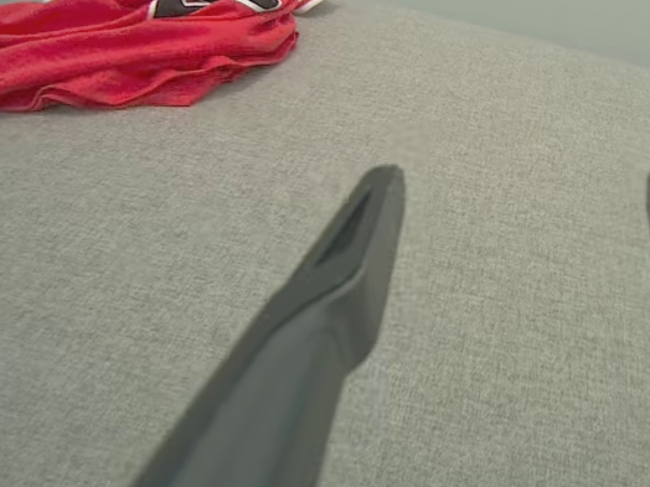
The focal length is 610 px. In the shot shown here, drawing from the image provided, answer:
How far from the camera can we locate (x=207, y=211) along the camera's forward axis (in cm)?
27.6

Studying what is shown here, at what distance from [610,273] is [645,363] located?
0.147 ft

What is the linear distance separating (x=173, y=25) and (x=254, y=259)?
0.479 feet

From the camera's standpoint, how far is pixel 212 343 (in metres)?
0.230

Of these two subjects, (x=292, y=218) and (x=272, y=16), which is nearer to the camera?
(x=292, y=218)

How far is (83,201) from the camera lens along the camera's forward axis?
0.922ft

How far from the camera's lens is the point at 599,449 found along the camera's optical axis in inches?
7.66

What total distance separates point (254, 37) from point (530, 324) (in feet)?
0.718

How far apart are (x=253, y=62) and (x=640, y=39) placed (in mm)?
538

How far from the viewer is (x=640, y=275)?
0.793ft

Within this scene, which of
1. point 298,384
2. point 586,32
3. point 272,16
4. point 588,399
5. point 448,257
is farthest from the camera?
point 586,32

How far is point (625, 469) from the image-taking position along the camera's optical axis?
0.622ft

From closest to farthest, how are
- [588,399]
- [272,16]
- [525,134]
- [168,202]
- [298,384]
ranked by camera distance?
[298,384] < [588,399] < [168,202] < [525,134] < [272,16]

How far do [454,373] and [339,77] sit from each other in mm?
206

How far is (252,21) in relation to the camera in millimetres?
340

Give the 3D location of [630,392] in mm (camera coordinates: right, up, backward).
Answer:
(108, -56, -206)

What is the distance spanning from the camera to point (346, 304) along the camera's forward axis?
82 millimetres

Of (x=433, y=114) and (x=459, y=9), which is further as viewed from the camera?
(x=459, y=9)

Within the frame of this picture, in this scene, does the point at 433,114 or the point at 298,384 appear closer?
the point at 298,384

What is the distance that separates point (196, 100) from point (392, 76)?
0.362 feet

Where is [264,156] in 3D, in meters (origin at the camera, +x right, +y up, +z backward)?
(-0.027, 0.041, -0.301)

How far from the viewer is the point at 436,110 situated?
1.090 ft

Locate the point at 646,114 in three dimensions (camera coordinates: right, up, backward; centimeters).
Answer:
(20.0, 8.0, -34.2)
